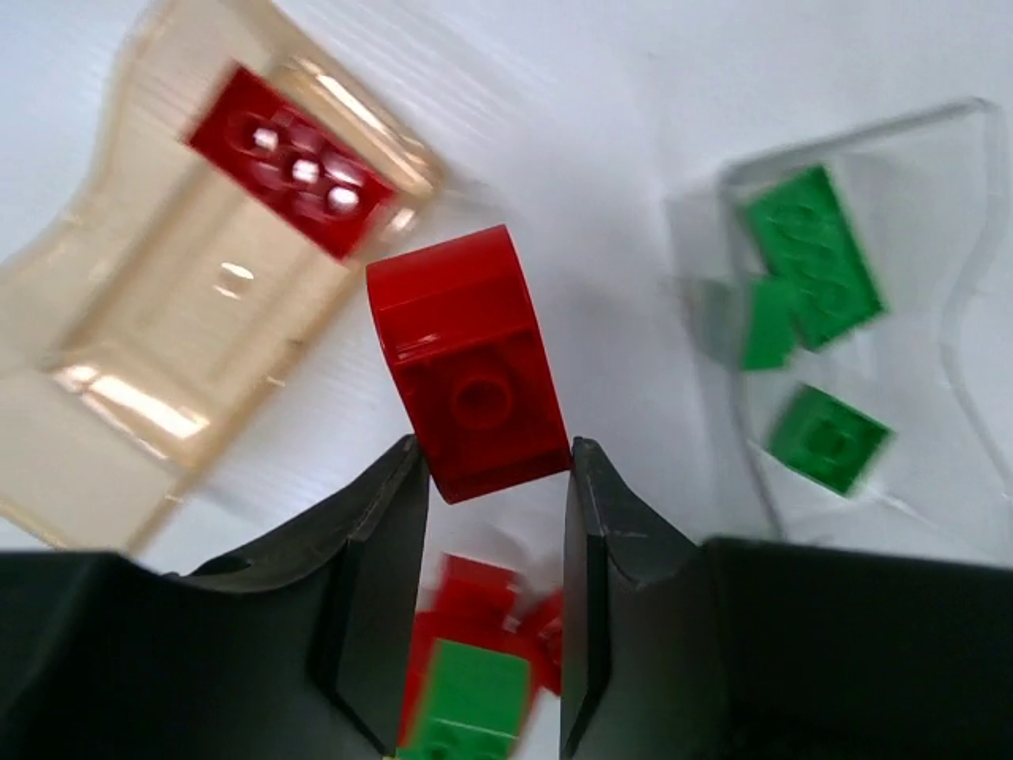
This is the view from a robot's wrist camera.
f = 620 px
Physically, the red curved lego at 451,307 is about 2.2 inches in length.
The span of the red curved lego at 451,307 from edge to edge is 1.2 inches.
The true width of the green brick at 825,439 is 1.4 inches.
